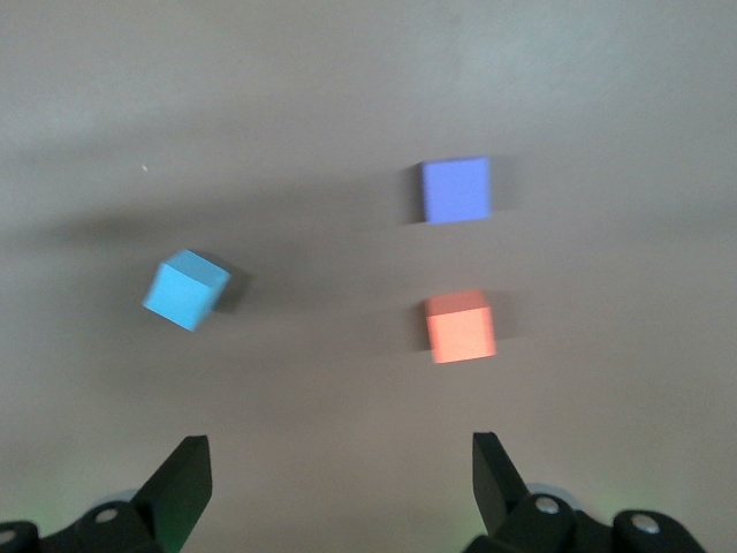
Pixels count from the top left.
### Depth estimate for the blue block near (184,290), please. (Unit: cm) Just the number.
49.4

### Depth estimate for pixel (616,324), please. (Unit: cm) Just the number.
54.7

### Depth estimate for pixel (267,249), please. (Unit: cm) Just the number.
54.3

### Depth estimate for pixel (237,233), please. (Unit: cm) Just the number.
53.9

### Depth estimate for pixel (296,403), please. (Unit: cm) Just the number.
61.4

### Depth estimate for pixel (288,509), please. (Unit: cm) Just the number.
67.9

